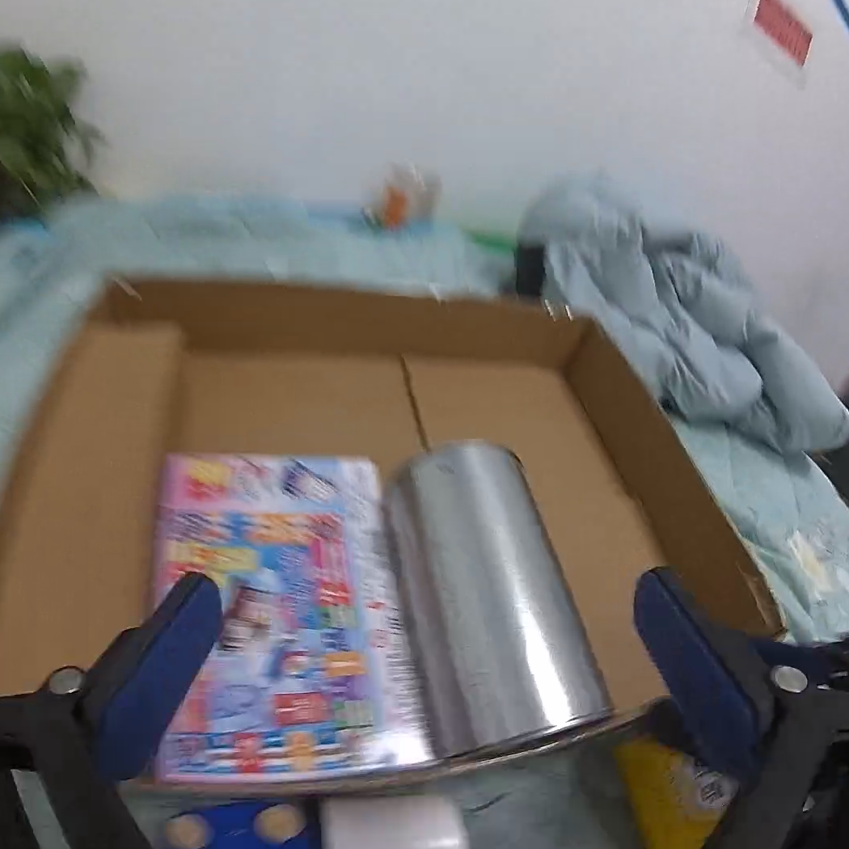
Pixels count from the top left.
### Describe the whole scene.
An open cardboard box sits on a light blue quilted cover, with a colourful printed item and a shiny silver cylinder inside it. Bunched-up pale blue bedding lies to the right, and green leaves show at the left in front of a white wall. The two dark blue pads of a gripper are at the sides of the view.

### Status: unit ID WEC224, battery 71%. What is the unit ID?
WEC224

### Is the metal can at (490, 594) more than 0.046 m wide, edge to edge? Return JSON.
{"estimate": true}

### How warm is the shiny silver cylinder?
I can't tell its temperature from a photo.

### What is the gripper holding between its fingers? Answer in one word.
Nothing

